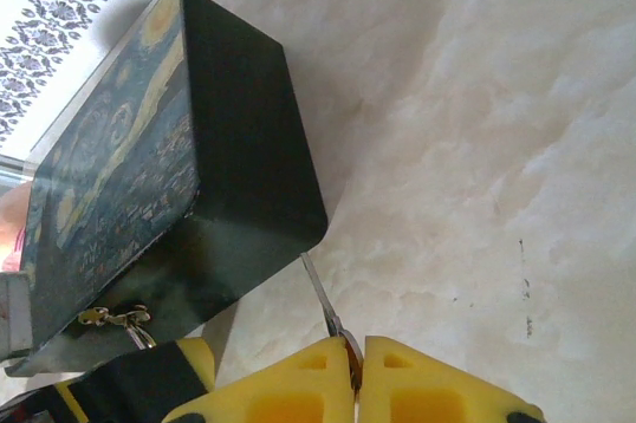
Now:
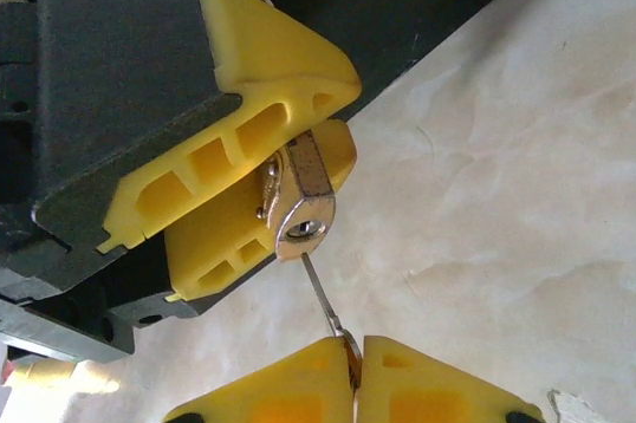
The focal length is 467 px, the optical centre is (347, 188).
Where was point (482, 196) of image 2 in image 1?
[278, 306]
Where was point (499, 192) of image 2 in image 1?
[283, 303]
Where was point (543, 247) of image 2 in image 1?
[301, 323]
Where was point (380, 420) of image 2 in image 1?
on the gripper
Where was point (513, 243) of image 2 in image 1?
[291, 324]
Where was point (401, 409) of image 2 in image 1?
on the gripper
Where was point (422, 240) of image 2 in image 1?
[259, 333]
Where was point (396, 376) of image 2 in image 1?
on the gripper
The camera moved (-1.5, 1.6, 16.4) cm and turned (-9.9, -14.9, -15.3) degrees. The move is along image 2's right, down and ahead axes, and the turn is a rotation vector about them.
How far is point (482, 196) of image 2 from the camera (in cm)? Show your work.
Match in image 1: (278, 306)
Lens distortion: small
With the camera's turn undone = (278, 306) rotated by (9.9, 14.9, 15.3) degrees = (382, 217)
Disparity in x = 382 - 482 = -100 px
Pixels from centre = 382 - 347 = 35 px
Depth = (focal length * move right - pixels from centre * move ahead) / disparity = (467 * (-1.5) - 35 * 16.4) / (-100) = (-700.5 - 574) / (-100) = -1274.5 / (-100) = 12.7 cm
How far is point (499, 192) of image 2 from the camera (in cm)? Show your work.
Match in image 1: (283, 303)
Lens distortion: small
With the camera's turn undone = (283, 303) rotated by (9.9, 14.9, 15.3) degrees = (387, 216)
Disparity in x = 387 - 499 = -112 px
Pixels from centre = 387 - 347 = 40 px
Depth = (focal length * move right - pixels from centre * move ahead) / disparity = (467 * (-1.5) - 40 * 16.4) / (-112) = (-700.5 - 656) / (-112) = -1356.5 / (-112) = 12.1 cm
